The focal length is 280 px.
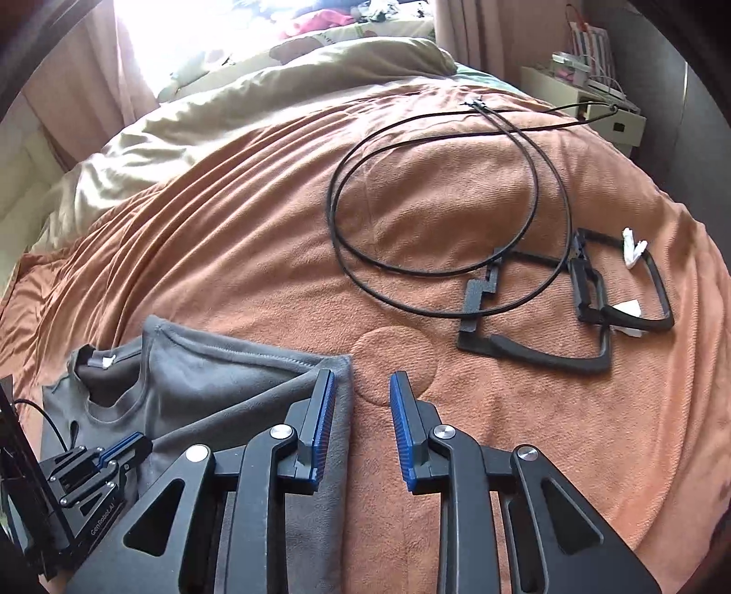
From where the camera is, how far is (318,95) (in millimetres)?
493

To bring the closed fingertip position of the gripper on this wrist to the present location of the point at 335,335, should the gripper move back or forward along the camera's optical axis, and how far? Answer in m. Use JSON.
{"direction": "forward", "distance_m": 0.051}

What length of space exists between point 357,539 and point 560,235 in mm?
237

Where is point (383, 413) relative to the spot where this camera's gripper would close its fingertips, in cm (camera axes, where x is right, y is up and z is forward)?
(0.8, -2.1, 1.9)

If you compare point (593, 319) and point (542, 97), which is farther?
point (542, 97)

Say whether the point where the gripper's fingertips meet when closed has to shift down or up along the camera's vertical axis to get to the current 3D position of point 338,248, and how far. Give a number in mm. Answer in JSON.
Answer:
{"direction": "up", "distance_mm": 78}

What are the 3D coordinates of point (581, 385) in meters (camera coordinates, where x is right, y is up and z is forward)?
(0.125, -0.046, 0.128)

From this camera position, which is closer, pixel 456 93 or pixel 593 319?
pixel 593 319

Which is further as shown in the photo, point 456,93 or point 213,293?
point 456,93

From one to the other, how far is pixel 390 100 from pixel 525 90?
93.1cm

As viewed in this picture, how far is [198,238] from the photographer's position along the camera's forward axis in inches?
9.83

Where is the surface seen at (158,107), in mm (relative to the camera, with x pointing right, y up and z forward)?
(-814, 777, 703)

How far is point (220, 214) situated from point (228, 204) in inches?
0.52

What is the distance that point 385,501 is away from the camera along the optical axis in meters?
0.119

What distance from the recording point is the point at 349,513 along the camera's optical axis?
0.389 feet

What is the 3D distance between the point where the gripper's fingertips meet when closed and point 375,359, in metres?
0.038

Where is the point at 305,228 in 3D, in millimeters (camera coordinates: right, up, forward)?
(-48, 62, 223)

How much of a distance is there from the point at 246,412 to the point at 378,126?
0.977 feet

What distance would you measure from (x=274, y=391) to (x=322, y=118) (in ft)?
1.151

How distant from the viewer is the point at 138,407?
175 mm

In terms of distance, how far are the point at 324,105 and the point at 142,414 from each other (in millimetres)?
516

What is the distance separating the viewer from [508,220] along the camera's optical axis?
0.188 meters

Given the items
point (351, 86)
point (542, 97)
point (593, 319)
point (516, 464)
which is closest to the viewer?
point (516, 464)

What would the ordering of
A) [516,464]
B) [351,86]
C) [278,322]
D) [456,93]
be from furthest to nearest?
[351,86]
[456,93]
[278,322]
[516,464]

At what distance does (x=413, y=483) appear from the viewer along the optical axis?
0.069 meters

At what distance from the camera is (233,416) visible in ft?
0.506

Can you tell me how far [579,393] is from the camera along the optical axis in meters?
0.126
